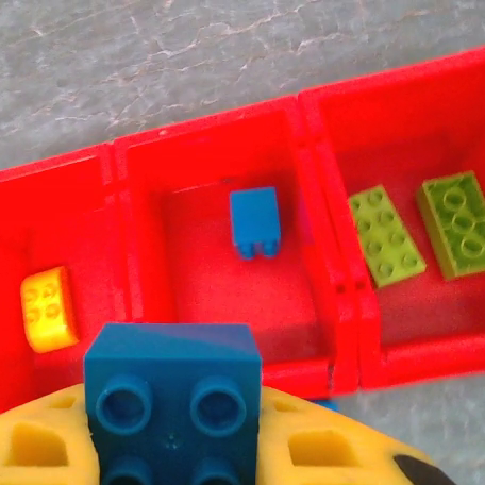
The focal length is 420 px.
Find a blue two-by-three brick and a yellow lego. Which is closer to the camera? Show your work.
Blue two-by-three brick: pixel (172, 390), depth ≈ 7.3 cm
Yellow lego: pixel (45, 291), depth ≈ 31.7 cm
Compare the depths: 7.3 < 31.7
Closer to the camera: blue two-by-three brick
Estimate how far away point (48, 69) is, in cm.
40.3
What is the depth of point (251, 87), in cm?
35.0
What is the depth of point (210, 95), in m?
0.357
